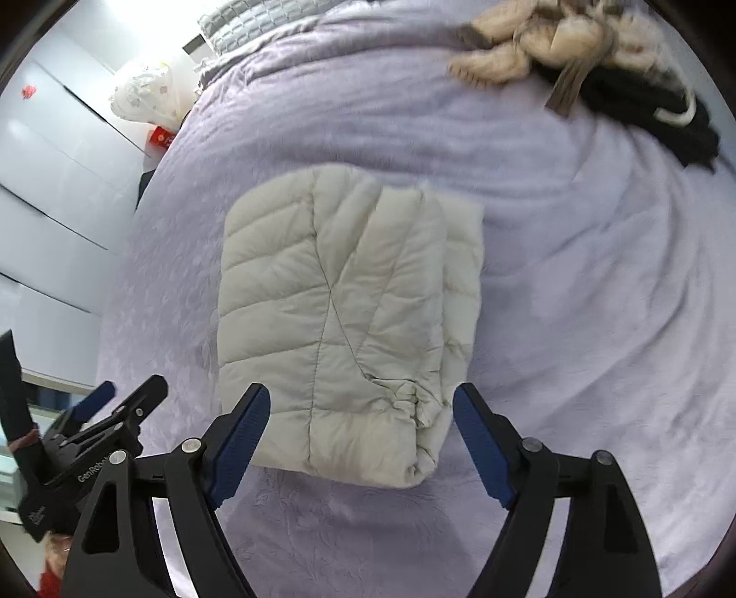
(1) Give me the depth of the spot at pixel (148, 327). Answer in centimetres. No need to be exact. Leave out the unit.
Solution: 42
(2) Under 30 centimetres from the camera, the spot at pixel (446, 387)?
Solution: Yes.
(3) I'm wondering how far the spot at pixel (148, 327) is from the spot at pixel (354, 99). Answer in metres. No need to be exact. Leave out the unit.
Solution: 0.59
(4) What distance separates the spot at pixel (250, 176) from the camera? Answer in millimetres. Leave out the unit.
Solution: 448
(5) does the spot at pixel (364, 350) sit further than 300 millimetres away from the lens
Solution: No.
